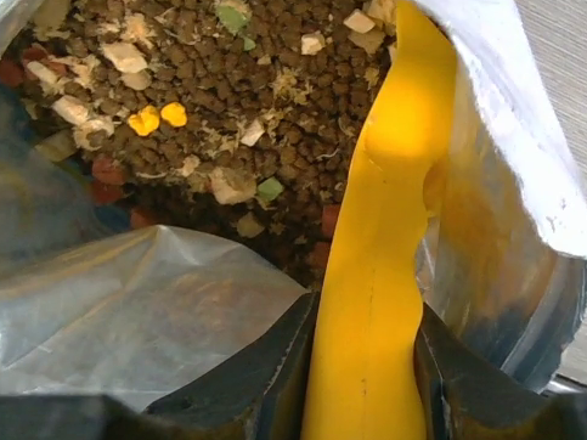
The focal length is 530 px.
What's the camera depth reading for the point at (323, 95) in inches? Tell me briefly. Its depth is about 10.2 in.
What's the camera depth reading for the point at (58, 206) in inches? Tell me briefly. Its depth is about 9.8 in.
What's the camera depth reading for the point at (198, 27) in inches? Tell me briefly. Its depth is about 9.6 in.
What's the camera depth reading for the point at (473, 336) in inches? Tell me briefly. Its depth is about 5.4 in.
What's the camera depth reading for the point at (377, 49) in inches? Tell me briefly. Its depth is about 10.1 in.
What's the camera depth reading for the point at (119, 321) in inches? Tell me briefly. Its depth is about 7.8 in.
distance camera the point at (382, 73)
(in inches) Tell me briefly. Maybe 10.3 in.
